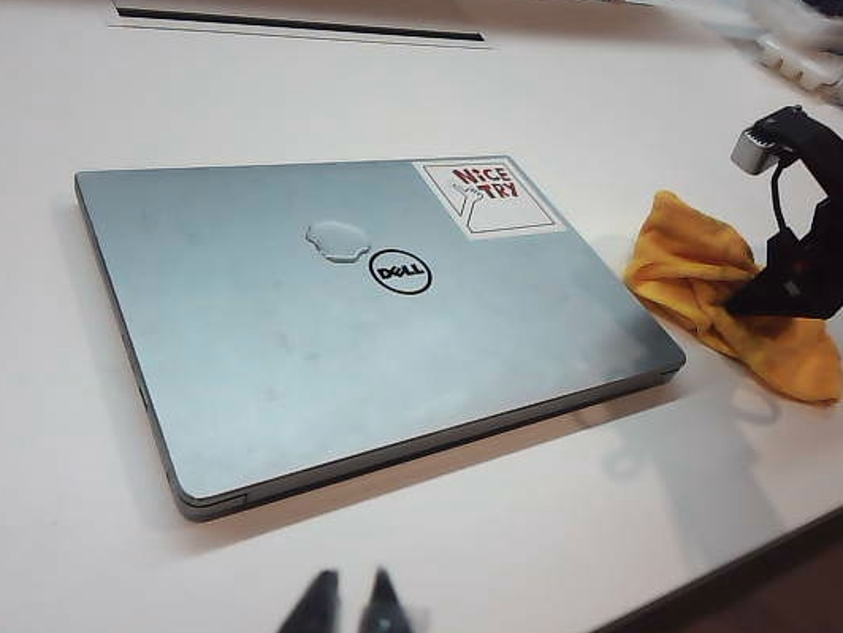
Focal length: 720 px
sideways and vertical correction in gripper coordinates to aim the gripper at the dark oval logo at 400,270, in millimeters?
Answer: Left by 10 mm; down by 113 mm
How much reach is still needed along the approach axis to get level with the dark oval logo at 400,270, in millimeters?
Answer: About 335 mm
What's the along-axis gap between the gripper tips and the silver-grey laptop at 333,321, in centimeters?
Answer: About 27.9 cm
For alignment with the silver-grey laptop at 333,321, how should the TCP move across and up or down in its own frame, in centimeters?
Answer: Left by 4.4 cm; down by 11.7 cm
